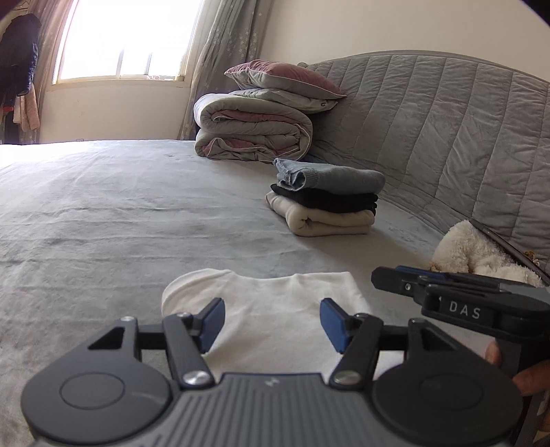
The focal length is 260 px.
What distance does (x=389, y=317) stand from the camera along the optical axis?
0.29 metres

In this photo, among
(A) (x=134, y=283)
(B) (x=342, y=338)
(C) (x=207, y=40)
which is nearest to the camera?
(B) (x=342, y=338)

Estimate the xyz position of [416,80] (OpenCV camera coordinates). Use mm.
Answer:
(555, -616, 723)

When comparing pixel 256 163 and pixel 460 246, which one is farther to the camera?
pixel 256 163

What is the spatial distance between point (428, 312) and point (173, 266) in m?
0.28

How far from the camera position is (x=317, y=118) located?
3.881 ft

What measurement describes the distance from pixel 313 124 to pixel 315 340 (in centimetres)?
123.1

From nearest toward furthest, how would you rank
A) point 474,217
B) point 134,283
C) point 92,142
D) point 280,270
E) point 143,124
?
1. point 134,283
2. point 280,270
3. point 474,217
4. point 92,142
5. point 143,124

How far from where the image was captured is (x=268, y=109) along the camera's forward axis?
98.4 centimetres

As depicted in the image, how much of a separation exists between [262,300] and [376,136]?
91.0 cm

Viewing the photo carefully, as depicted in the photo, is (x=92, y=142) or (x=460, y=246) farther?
(x=92, y=142)

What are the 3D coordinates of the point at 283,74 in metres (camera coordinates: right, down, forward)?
(0.052, -0.698, 0.905)

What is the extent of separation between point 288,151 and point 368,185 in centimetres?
68.4

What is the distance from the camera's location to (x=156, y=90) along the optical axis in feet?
6.36

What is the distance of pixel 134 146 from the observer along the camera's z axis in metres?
1.04

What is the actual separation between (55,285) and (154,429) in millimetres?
284

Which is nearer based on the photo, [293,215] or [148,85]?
[293,215]

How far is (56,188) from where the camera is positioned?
18.08 inches

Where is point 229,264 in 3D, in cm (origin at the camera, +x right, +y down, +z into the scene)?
(-5.7, 3.0, 34.2)

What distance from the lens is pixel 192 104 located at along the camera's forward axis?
201.8 cm

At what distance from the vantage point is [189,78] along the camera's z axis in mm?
2009

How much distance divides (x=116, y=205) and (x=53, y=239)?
166mm

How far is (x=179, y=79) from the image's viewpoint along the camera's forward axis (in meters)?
2.00
